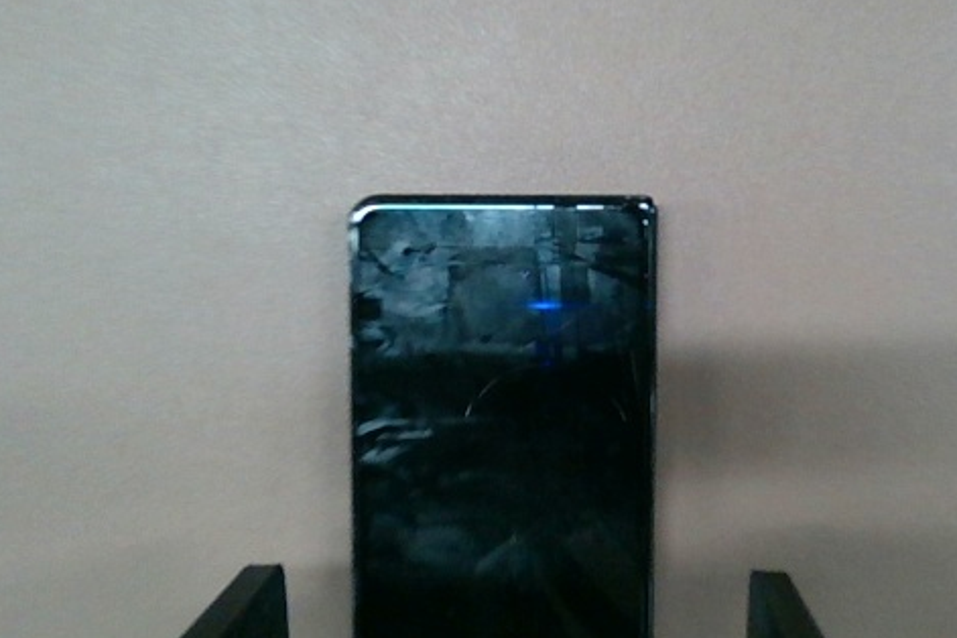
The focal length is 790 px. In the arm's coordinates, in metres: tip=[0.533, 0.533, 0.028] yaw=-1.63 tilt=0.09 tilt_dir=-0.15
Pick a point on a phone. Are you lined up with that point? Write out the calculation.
Phone: pixel (502, 484)
Spot straight below the gripper: (528, 557)
Gap right in the image ≈ -0.006 m
Gap up in the image ≈ 0.018 m
Image right, in the arm's axes = (cos(yaw), sin(yaw)) = (cos(-1.63), sin(-1.63)) = (-0.059, -0.998)
Image up, in the arm's axes = (-sin(yaw), cos(yaw)) = (0.998, -0.059)
Move = gap right · image right + gap up · image up = -0.006 · (-0.059, -0.998) + 0.018 · (0.998, -0.059) = (0.018, 0.005) m
Goal = tip + move = (0.533, 0.533) + (0.018, 0.005) = (0.551, 0.538) m
Distance to move = √(0.018² + 0.005²) = 0.019 m
Lined up (within 0.02 m)? 0.019 < 0.02, so yes
